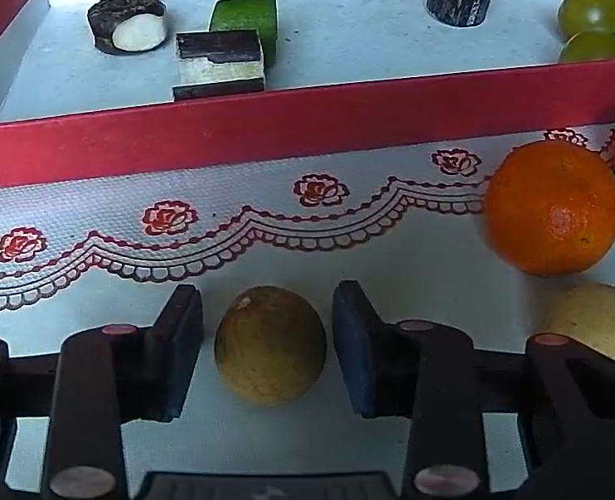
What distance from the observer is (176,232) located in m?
0.204

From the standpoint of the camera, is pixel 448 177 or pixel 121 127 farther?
pixel 448 177

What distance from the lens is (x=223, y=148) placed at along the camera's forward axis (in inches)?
8.62

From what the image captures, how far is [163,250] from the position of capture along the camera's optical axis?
0.199m

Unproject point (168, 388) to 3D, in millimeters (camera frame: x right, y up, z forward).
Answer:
(-24, -25, 105)

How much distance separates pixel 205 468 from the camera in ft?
0.472

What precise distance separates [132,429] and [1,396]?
6.9 centimetres

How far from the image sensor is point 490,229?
0.603 ft

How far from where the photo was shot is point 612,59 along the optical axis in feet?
0.755

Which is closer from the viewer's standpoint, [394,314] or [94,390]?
[94,390]

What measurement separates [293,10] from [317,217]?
0.545ft

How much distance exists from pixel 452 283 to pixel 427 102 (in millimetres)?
70

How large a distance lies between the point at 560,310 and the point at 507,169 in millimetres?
50

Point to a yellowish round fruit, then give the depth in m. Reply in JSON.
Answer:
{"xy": [271, 344], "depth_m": 0.142}

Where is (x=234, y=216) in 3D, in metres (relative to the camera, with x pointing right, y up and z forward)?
(-0.025, 0.011, 0.211)

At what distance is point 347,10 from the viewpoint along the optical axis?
0.322 metres

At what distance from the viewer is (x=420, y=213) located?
0.689 ft

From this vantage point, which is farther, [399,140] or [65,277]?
[399,140]
